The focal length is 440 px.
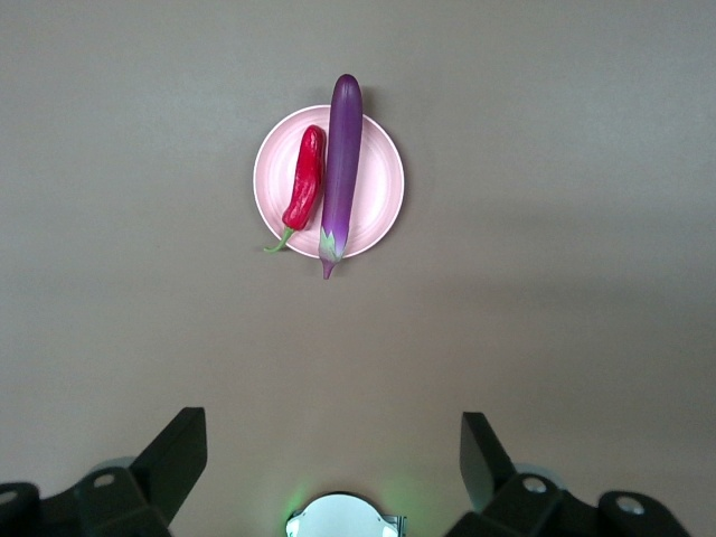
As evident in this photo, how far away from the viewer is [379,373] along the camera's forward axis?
0.658m

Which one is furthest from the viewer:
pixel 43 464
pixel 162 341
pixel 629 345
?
pixel 43 464

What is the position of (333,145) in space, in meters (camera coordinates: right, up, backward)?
(-0.033, 0.153, -0.522)

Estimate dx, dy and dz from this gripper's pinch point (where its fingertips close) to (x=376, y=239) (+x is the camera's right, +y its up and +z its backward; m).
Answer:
(0.030, 0.107, -0.418)

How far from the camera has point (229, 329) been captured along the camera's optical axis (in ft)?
2.151

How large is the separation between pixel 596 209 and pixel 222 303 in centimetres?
54.2

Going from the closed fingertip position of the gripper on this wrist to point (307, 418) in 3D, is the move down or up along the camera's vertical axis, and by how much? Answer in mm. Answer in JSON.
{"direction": "down", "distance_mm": 169}

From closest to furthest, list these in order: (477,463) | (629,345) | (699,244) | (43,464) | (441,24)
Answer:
(477,463)
(441,24)
(699,244)
(629,345)
(43,464)

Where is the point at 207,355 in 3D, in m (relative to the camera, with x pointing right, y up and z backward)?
(-0.238, -0.127, -0.669)

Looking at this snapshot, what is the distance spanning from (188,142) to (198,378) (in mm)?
357

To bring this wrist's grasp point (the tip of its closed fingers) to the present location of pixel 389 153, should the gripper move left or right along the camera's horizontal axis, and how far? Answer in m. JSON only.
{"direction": "right", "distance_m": 0.047}

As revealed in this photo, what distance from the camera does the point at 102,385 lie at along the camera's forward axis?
695 mm

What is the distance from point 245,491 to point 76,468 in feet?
0.975

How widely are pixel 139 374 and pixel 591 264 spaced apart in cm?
69.9

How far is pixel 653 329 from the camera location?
2.011 ft

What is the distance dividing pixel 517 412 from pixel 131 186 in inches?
25.90

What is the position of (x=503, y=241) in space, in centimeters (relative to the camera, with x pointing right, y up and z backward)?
(19.5, 4.4, -59.5)

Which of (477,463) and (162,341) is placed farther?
(162,341)

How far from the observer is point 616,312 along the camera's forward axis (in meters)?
0.610

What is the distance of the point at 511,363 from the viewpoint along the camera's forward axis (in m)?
0.641

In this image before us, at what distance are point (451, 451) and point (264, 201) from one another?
478mm

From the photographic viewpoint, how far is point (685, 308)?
60.2 cm

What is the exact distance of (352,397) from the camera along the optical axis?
0.672m

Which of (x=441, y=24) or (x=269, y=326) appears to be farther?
(x=269, y=326)

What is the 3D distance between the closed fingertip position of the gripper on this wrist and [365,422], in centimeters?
54.6

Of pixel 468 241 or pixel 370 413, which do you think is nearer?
pixel 468 241

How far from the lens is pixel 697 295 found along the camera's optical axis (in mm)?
596
